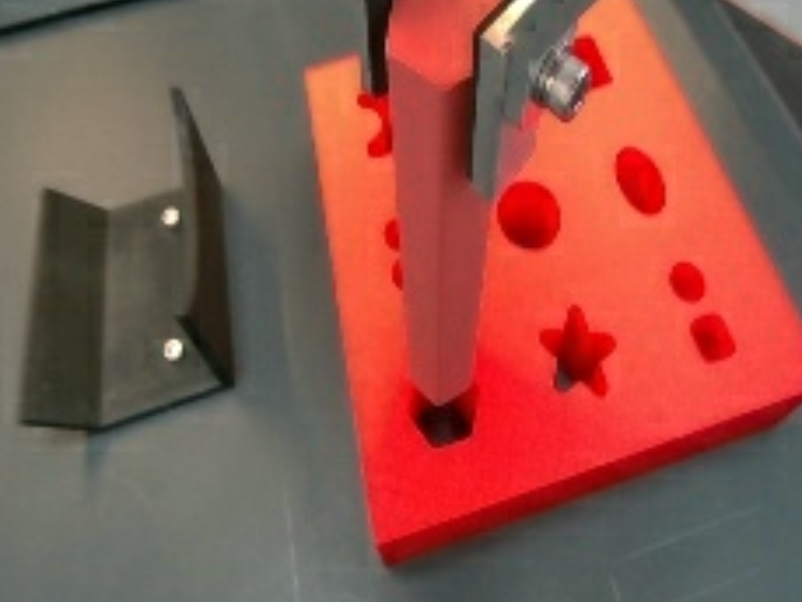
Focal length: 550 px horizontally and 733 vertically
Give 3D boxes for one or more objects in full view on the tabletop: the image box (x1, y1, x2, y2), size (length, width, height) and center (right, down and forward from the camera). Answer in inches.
1. black metal bracket: [21, 91, 235, 430], [4.5, 4.2, 2.6], [-6.4, -1.0, 12.8] in

